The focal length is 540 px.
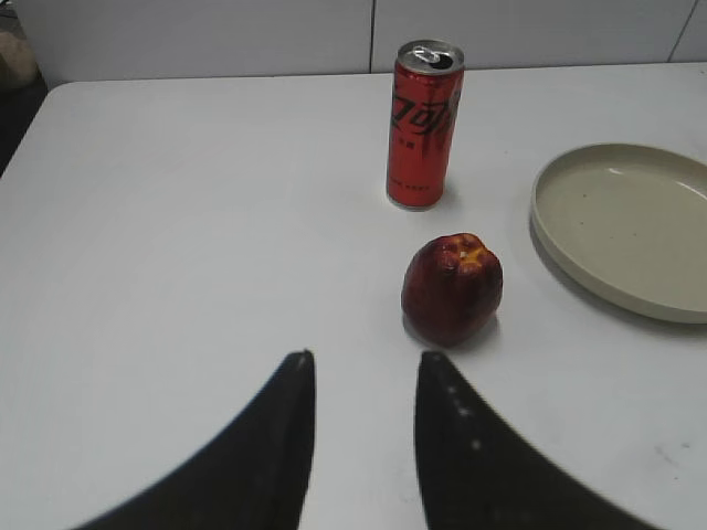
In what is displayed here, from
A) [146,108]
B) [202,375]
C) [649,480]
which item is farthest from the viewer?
[146,108]

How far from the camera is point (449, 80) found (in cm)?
40.6

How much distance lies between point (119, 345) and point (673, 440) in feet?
1.216

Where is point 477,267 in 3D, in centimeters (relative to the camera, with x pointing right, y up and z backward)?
(7.8, -1.3, -34.1)

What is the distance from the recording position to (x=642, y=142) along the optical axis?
0.550 m

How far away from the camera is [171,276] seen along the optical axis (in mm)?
436

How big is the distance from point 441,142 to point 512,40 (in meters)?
0.287

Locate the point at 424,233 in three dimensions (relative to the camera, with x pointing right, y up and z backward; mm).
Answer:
(61, 12, -465)

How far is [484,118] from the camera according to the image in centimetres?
59.2

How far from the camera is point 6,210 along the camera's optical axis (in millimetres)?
494

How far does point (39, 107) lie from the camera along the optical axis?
2.133ft

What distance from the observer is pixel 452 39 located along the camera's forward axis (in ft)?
2.107

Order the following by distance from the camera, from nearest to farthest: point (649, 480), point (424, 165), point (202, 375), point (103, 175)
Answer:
point (649, 480)
point (202, 375)
point (424, 165)
point (103, 175)

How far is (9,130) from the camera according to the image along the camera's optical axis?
0.632m

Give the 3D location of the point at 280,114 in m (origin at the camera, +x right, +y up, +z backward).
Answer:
(-0.081, 0.147, -0.600)

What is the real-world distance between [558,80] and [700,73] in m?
0.178

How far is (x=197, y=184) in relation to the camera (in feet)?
1.689

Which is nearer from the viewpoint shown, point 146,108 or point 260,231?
point 260,231

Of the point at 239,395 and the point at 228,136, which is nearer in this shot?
the point at 239,395

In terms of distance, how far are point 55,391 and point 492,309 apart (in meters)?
0.298

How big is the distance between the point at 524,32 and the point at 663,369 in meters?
0.433

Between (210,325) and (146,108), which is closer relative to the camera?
(210,325)

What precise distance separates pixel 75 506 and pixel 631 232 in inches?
17.63
